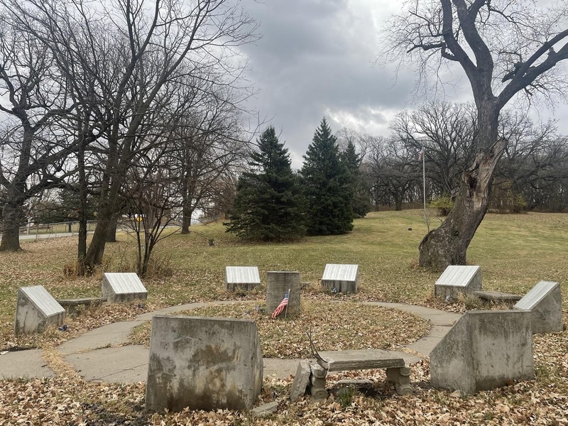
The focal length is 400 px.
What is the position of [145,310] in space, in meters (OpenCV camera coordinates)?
(-3.31, 2.34, 9.69)

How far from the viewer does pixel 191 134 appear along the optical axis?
47.7 feet

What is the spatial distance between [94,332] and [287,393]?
5079 mm

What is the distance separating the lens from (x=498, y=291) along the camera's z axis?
35.0ft

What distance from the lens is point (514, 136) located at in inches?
1877

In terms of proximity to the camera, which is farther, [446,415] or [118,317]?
[118,317]

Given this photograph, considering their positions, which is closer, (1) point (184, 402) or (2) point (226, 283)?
(1) point (184, 402)

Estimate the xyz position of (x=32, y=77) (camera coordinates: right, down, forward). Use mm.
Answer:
(-10456, -5648, 16812)

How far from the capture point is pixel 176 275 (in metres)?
14.9

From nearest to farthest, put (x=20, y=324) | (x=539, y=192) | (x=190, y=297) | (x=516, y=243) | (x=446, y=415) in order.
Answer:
1. (x=446, y=415)
2. (x=20, y=324)
3. (x=190, y=297)
4. (x=516, y=243)
5. (x=539, y=192)

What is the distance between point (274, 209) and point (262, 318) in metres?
20.6

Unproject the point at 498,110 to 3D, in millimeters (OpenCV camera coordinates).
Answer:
(8054, -3860, 15227)

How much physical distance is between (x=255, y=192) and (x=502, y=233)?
21854mm

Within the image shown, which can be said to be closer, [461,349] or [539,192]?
[461,349]

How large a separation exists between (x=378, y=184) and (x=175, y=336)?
56.1m

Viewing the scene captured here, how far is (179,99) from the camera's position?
1814cm

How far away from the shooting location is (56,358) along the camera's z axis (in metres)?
5.80

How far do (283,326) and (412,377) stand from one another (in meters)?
3.12

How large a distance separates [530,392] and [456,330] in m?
0.89

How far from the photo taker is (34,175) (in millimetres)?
16406

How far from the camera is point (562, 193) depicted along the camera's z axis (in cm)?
5609

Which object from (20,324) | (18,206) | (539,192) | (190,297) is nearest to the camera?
(20,324)

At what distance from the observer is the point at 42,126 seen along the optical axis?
12.9 m
